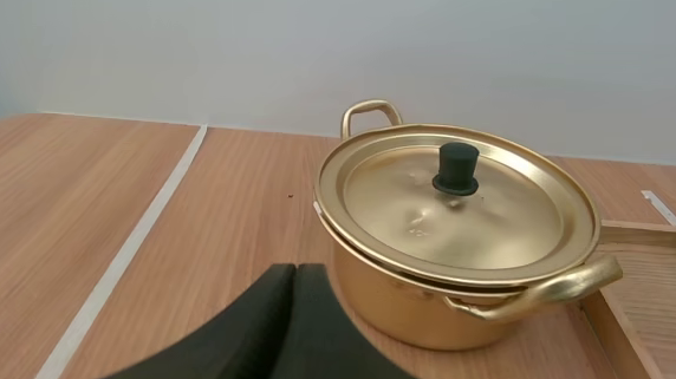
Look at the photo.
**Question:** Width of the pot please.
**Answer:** about 15.2 cm

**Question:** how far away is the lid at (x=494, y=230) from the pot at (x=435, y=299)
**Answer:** about 5.3 cm

